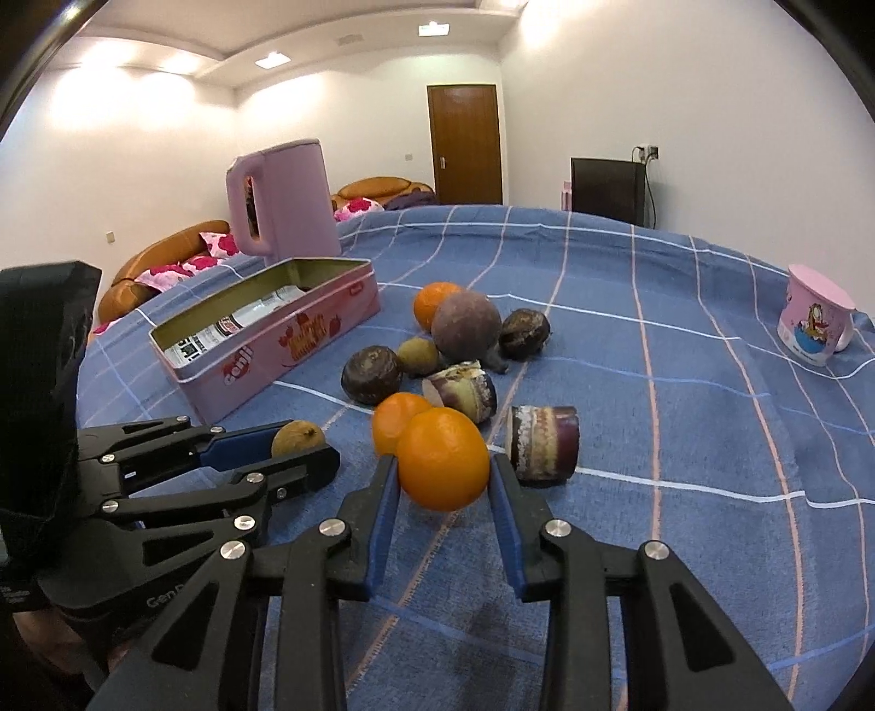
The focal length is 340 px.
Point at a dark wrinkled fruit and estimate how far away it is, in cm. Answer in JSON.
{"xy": [372, 373], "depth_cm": 19.3}
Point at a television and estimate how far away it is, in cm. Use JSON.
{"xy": [608, 188], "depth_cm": 143.7}
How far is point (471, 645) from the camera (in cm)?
8.8
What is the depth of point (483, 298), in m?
0.207
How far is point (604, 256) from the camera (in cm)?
36.7
